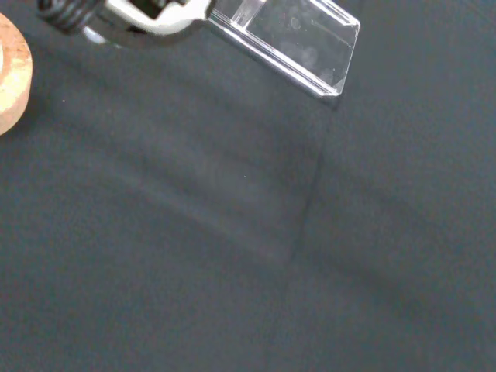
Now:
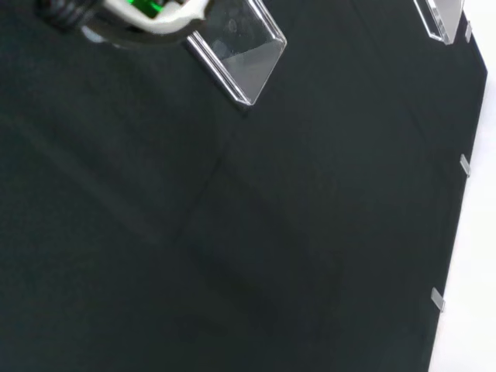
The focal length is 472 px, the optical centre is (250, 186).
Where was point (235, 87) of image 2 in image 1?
[317, 82]
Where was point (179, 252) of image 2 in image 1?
[304, 264]
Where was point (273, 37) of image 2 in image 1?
[344, 23]
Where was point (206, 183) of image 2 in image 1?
[313, 185]
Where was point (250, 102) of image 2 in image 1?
[337, 92]
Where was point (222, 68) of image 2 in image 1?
[296, 67]
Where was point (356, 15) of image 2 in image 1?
out of view
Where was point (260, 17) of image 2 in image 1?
[322, 8]
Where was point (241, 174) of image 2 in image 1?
[350, 169]
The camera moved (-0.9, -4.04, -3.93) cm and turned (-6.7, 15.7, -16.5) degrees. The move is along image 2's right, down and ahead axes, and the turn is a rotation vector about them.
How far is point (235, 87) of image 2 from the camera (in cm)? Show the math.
Match in image 1: (317, 82)
Lens distortion: small
Without the rotation = (317, 82) rotated by (6.7, -15.7, 16.5) degrees = (224, 30)
Disparity in y = 30 - 87 = -57 px
Pixels from centre = 30 - 186 = -156 px
Depth = (focal length * move down - pixels from centre * move ahead) / disparity = (472 * (-4.04) - (-156) * (-3.93)) / (-57) = (-1906.88 - 613.08) / (-57) = -2519.96 / (-57) = 44.2 cm
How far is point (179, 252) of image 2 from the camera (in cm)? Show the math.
Match in image 1: (304, 264)
Lens distortion: small
Without the rotation = (304, 264) rotated by (6.7, -15.7, 16.5) degrees = (159, 203)
Disparity in y = 203 - 252 = -49 px
Pixels from centre = 203 - 186 = 17 px
Depth = (focal length * move down - pixels from centre * move ahead) / disparity = (472 * (-4.04) - 17 * (-3.93)) / (-49) = (-1906.88 - (-66.81)) / (-49) = -1840.07 / (-49) = 37.6 cm
